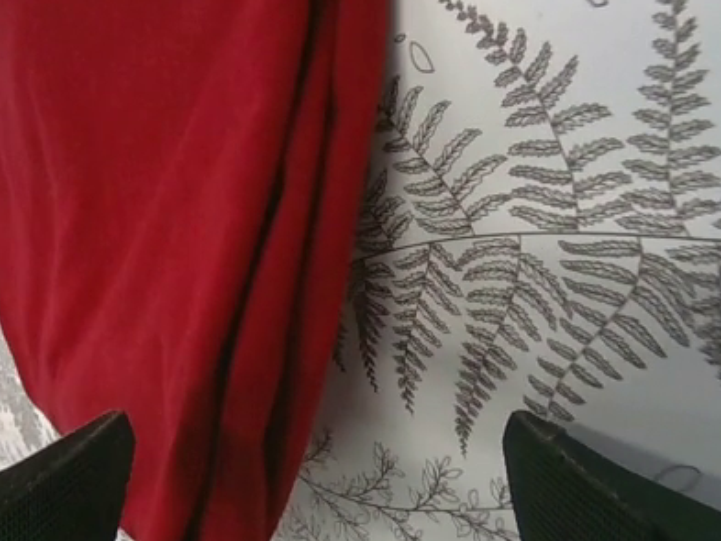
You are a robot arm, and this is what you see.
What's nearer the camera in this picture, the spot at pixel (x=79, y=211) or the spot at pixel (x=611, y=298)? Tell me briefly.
Should be the spot at pixel (x=611, y=298).
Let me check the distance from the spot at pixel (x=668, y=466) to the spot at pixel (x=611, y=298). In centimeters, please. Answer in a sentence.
I'd say 3.4 centimeters.
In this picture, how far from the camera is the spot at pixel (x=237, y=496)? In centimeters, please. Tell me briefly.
Depth: 15.9 centimeters.
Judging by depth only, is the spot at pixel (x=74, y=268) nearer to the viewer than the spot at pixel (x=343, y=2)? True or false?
False
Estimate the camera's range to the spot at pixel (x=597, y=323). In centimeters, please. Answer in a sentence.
The camera is 14.1 centimeters from the spot at pixel (x=597, y=323).
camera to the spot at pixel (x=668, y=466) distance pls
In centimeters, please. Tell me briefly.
About 13.6 centimeters.
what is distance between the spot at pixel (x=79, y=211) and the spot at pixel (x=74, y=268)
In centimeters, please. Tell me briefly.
About 2.1 centimeters.
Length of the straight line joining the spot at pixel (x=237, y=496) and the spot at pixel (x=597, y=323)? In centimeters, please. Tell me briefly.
Around 8.6 centimeters.
